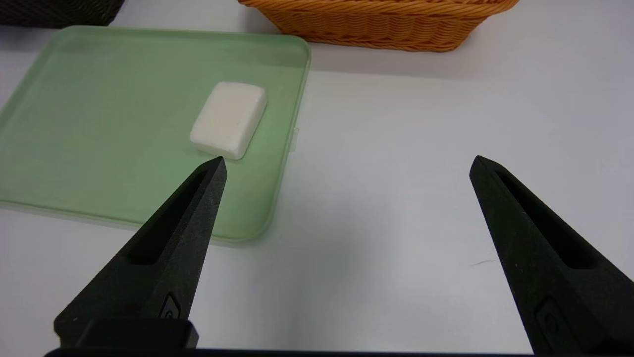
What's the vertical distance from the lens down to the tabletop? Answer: It's 304 mm up.
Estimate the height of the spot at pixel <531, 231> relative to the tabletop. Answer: Its height is 221 mm.
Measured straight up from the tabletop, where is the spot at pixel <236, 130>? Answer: It's 29 mm up.
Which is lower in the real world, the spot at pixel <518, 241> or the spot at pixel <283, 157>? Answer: It's the spot at pixel <283, 157>.
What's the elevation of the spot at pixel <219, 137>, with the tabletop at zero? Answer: It's 29 mm up.
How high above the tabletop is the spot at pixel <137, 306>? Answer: Its height is 241 mm.
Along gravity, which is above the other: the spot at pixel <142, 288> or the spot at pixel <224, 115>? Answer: The spot at pixel <142, 288> is higher.
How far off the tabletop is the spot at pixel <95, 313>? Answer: It's 243 mm up.
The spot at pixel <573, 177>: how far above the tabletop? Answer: Its height is 0 mm.
